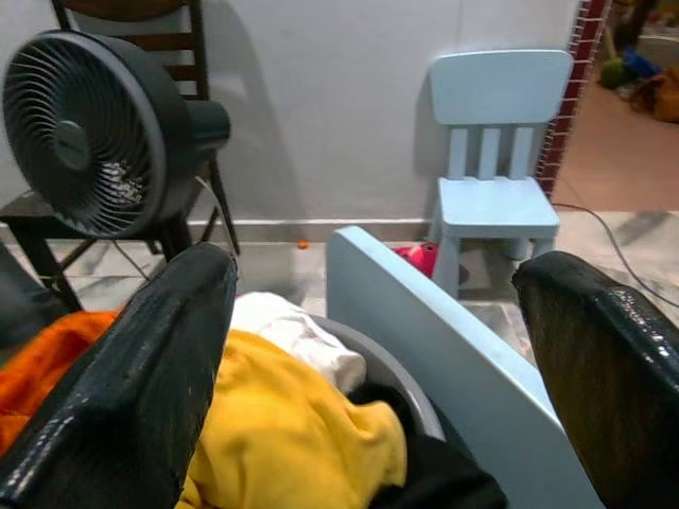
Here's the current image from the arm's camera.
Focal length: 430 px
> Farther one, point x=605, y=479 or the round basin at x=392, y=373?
the round basin at x=392, y=373
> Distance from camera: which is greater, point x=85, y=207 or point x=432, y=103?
point x=432, y=103
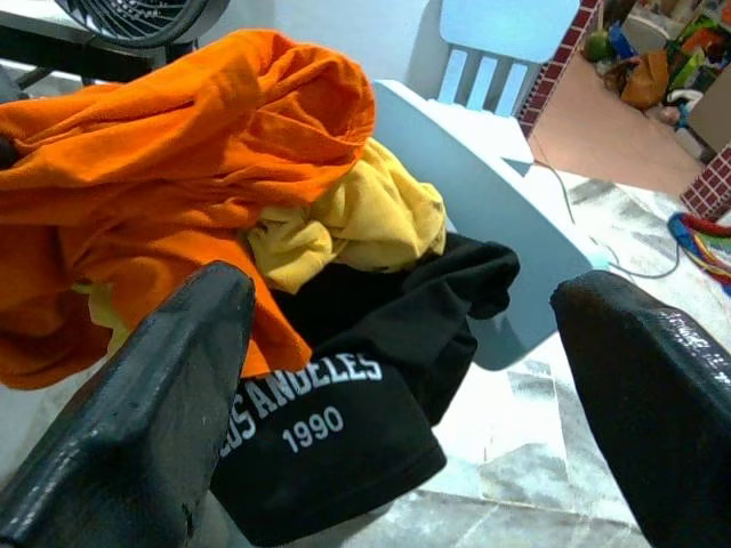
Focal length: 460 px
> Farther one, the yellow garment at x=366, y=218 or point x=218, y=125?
the yellow garment at x=366, y=218
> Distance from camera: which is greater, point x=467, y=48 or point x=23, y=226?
point x=467, y=48
